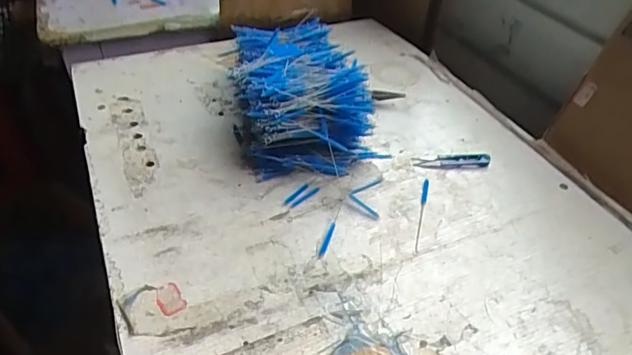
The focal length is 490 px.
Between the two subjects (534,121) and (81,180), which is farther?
(81,180)

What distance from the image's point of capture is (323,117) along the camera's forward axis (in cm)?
60.7

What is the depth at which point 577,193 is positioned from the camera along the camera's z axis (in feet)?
2.095

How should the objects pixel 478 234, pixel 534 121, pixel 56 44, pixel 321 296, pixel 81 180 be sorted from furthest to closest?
pixel 81 180 > pixel 534 121 > pixel 56 44 > pixel 478 234 > pixel 321 296

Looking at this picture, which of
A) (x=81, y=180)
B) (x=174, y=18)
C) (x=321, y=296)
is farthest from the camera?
(x=81, y=180)

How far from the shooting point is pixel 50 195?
1309mm

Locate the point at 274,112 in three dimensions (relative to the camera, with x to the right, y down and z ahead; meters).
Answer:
(-0.050, -0.080, 0.594)

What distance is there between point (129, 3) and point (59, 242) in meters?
0.738

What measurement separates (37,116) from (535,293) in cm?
121.8

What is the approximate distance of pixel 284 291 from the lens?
497mm

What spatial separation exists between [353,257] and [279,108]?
0.201 m

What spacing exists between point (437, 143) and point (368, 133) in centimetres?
13.0

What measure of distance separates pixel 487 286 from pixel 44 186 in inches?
47.52

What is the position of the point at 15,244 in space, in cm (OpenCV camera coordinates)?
(-83.9, 18.6, 136.0)

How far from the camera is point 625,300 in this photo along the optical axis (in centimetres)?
51.0

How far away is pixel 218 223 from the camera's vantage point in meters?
0.563

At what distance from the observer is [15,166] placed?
1308 mm

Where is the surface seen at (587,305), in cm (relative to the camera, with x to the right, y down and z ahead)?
(28.1, 13.2, 50.5)

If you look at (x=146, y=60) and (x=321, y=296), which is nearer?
(x=321, y=296)

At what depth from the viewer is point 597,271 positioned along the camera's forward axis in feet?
1.771

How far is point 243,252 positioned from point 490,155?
1.241 feet

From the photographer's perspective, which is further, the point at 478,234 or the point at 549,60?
the point at 549,60

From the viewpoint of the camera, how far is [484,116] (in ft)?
2.523
